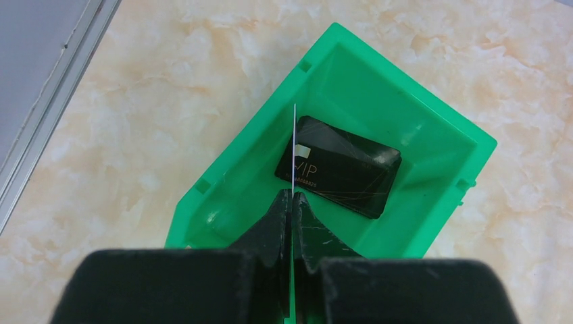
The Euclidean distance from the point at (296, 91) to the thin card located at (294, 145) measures 2.7in.
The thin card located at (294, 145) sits 9.0in from the camera.
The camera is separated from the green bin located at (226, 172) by 6.2in.
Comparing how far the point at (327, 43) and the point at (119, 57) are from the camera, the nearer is the point at (327, 43).
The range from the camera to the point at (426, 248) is 6.1in.
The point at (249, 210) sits 9.0in from the camera.
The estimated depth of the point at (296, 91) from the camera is 6.5in.
